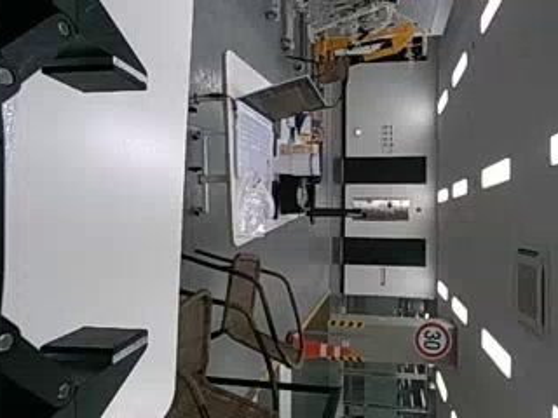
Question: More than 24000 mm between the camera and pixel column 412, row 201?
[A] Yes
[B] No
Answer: B

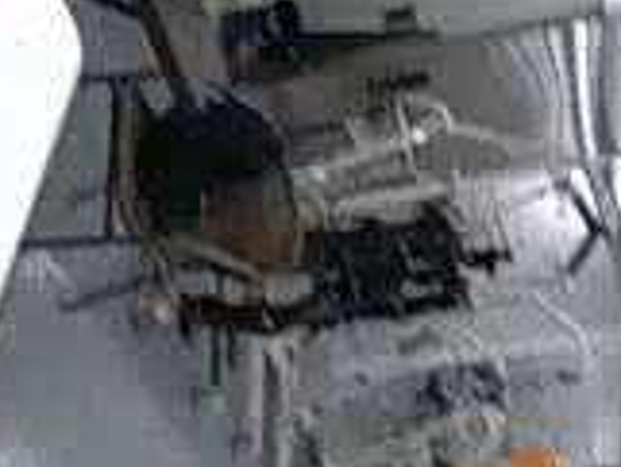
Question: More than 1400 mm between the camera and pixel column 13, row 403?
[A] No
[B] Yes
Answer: B

